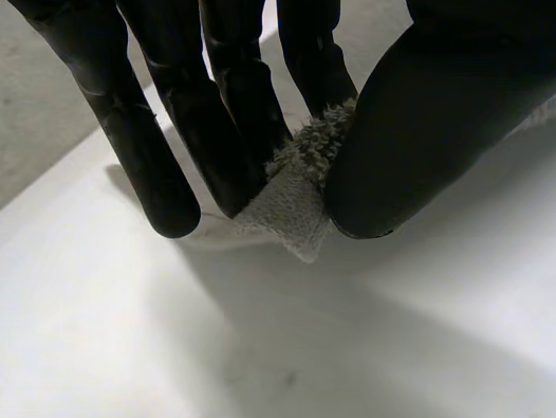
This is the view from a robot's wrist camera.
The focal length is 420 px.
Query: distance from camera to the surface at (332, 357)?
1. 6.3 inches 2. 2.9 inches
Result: 1
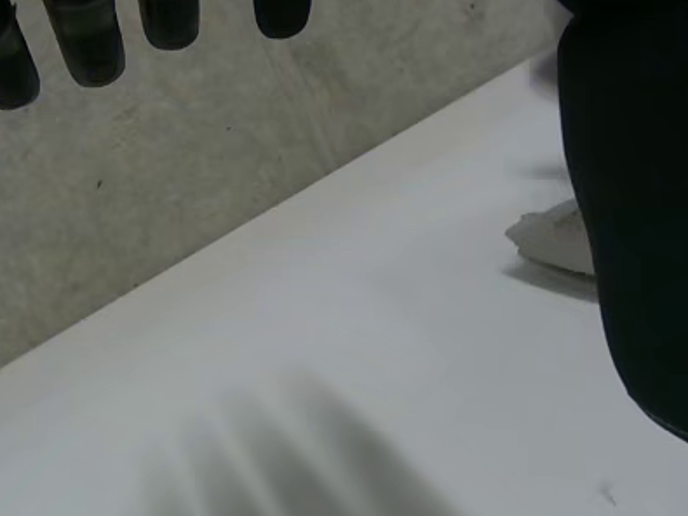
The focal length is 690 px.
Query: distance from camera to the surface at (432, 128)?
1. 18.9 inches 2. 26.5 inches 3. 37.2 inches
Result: 2
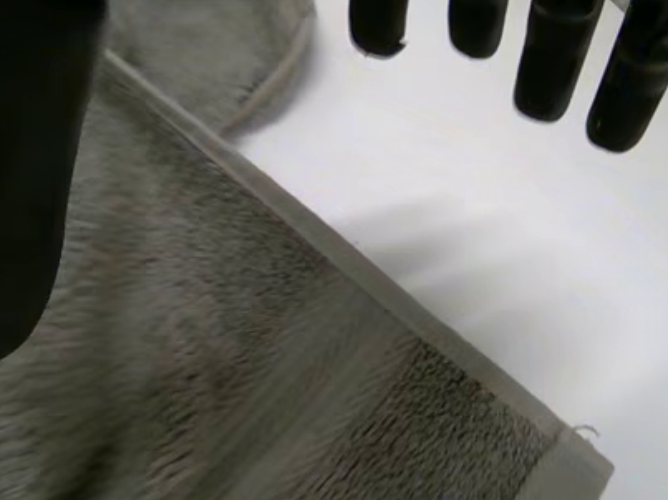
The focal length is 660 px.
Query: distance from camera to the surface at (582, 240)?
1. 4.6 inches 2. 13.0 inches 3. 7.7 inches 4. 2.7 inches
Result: 2
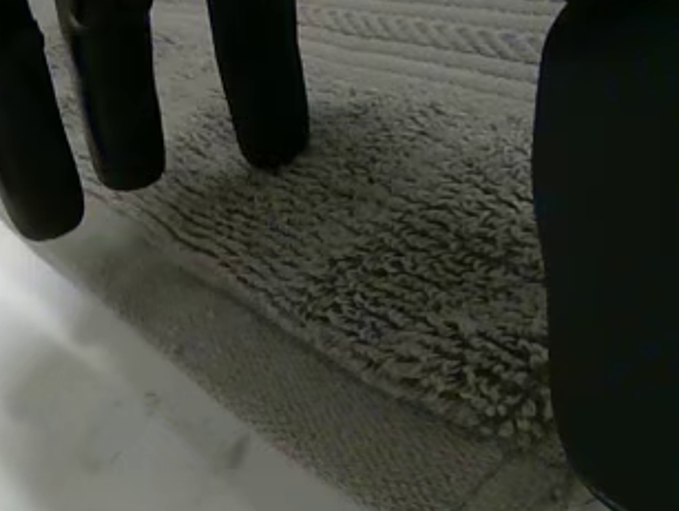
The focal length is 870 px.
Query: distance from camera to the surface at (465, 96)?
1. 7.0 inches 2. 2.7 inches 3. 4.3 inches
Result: 1
